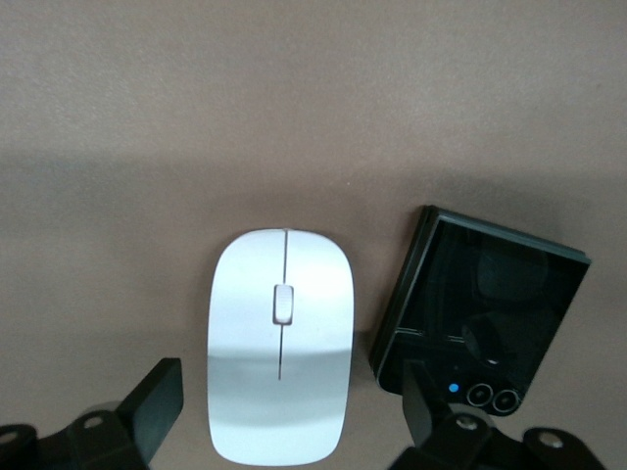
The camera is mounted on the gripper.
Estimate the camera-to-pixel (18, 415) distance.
16.7 cm
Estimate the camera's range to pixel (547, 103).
15.5 cm
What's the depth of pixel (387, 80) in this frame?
14.8 cm
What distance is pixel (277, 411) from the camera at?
15.1 cm
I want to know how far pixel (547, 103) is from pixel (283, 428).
17.2 cm
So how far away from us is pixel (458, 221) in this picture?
15.0 cm
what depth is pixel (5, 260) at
15.2 cm
